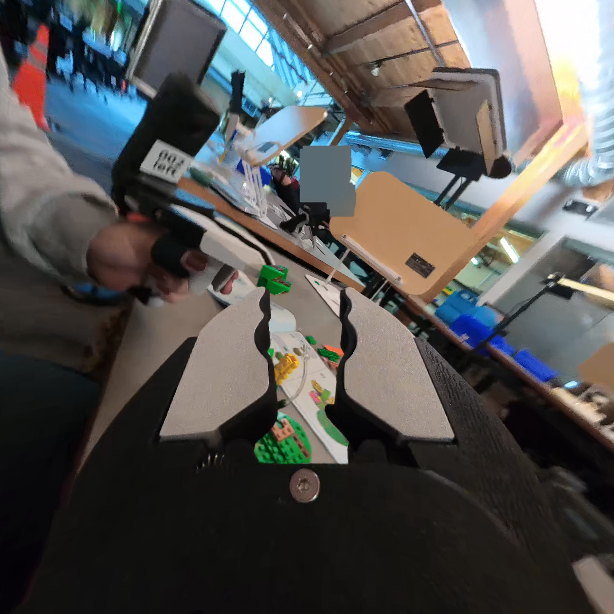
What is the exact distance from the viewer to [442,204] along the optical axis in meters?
4.79

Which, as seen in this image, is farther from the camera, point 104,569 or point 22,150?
point 22,150

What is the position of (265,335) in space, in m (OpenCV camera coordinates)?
(-0.016, 0.011, 0.099)

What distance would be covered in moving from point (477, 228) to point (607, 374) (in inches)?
79.25

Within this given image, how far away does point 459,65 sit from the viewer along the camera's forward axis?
11.341 feet

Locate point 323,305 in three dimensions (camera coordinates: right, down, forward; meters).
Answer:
(0.044, -0.003, 0.681)

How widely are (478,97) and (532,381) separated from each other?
1.41m

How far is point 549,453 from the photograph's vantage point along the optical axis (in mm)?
1286

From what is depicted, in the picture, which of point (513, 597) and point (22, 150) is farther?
point (22, 150)

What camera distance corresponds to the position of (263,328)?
0.325ft

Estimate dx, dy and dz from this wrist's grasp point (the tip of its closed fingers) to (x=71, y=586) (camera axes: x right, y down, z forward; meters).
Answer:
(-0.035, 0.051, -0.105)

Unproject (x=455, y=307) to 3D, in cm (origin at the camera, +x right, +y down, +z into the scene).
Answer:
(125.3, 0.4, 217.8)

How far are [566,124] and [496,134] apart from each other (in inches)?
113.73

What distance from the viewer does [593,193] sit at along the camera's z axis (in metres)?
3.03

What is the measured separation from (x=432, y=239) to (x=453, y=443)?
732 millimetres

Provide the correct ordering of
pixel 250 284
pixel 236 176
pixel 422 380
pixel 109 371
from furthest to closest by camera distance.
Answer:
1. pixel 236 176
2. pixel 250 284
3. pixel 109 371
4. pixel 422 380

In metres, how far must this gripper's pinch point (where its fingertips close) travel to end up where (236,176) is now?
1.49

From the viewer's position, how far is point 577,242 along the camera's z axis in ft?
10.45

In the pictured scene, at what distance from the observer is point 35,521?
23.3 cm

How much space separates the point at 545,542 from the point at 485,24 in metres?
2.99

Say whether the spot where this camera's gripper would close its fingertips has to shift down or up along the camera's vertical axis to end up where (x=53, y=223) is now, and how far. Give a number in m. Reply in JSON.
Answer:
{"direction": "up", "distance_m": 0.060}

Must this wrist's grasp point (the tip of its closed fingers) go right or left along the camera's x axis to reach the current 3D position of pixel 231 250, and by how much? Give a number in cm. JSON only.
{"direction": "left", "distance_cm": 5.4}

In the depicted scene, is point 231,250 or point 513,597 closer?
point 513,597

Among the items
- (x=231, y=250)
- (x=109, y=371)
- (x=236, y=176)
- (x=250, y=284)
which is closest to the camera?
(x=231, y=250)

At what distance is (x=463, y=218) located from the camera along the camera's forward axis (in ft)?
16.13

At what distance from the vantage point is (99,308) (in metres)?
1.12

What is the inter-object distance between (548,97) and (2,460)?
380.7 centimetres
